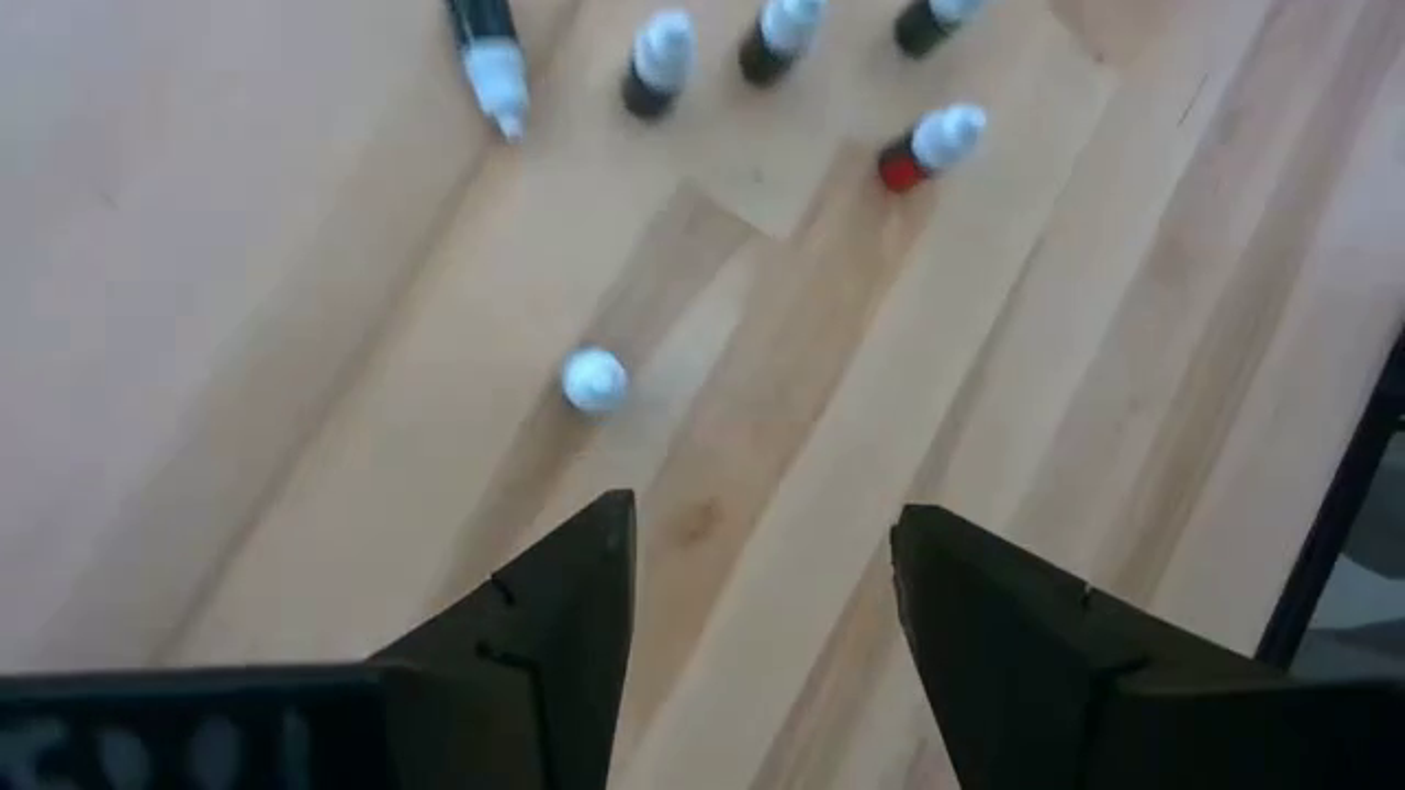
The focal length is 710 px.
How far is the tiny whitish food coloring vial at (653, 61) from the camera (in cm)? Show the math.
True span ~ 1.8 cm
Opposite edges: (630, 55), (689, 72)
Apparent span = sqrt((689 - 630)**2 + (72 - 55)**2) = 61 px
Distance from the camera = focal length * true span / apparent span = 710 * 1.8 / 61 = 21.0 cm
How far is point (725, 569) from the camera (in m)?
0.248
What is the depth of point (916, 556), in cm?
9.6
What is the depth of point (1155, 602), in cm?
29.4
